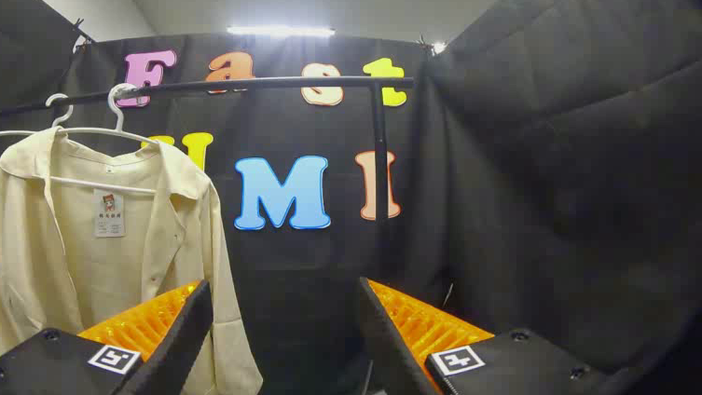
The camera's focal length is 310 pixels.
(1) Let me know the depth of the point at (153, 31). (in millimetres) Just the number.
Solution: 1943
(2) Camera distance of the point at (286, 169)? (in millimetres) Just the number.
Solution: 1032
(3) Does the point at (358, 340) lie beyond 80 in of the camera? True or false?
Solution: false
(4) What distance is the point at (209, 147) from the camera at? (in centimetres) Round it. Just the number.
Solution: 97
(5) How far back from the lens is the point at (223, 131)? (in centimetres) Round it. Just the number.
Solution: 99
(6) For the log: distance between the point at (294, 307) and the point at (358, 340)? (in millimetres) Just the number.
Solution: 307
